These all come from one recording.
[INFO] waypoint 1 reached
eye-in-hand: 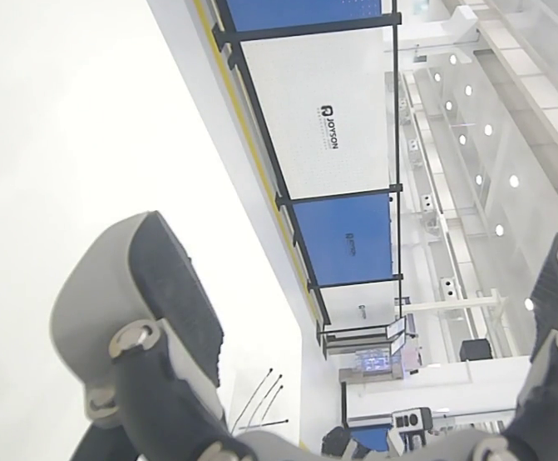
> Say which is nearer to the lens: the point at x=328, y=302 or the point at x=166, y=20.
point at x=166, y=20
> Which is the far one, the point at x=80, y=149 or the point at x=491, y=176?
point at x=491, y=176
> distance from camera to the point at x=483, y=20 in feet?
13.6
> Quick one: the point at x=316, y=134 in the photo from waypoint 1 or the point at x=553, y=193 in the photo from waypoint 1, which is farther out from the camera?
point at x=553, y=193 in the photo from waypoint 1
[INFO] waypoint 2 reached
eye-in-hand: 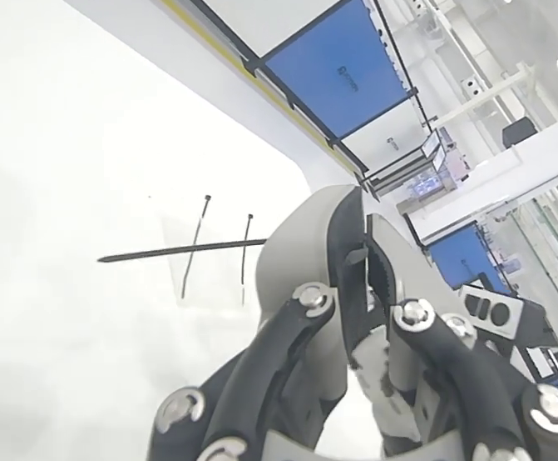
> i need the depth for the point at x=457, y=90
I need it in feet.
12.5
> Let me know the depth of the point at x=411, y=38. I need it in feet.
13.3
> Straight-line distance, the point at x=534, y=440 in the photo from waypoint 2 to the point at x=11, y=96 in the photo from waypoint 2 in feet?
1.2
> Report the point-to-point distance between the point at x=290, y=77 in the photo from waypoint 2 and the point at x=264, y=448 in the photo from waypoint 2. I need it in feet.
8.8
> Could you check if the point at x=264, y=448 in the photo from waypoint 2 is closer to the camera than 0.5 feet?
Yes
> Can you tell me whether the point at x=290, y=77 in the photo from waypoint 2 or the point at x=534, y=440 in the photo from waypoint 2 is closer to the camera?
point at x=534, y=440 in the photo from waypoint 2
